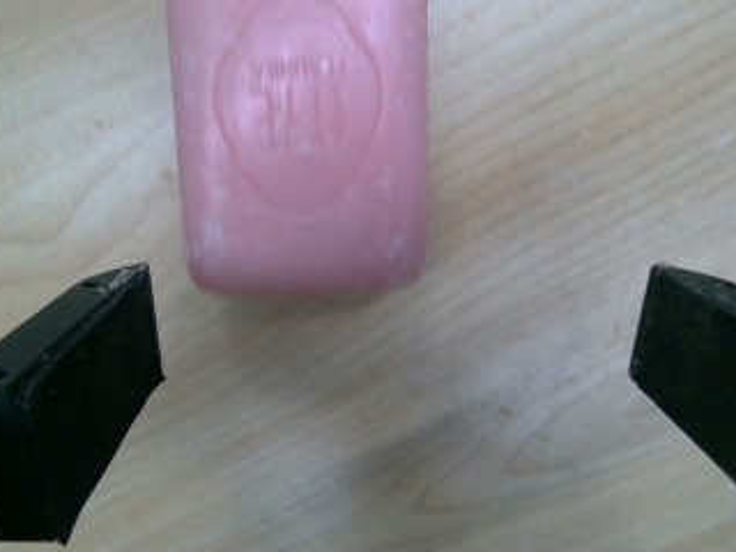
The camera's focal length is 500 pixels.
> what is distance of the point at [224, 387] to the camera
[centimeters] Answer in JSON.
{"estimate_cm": 14.1}
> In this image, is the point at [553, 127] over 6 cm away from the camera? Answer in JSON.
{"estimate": true}
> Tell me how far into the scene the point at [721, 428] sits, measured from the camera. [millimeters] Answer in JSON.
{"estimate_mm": 78}
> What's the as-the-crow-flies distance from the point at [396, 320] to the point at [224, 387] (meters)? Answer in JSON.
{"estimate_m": 0.053}
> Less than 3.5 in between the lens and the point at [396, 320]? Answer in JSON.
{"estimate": false}
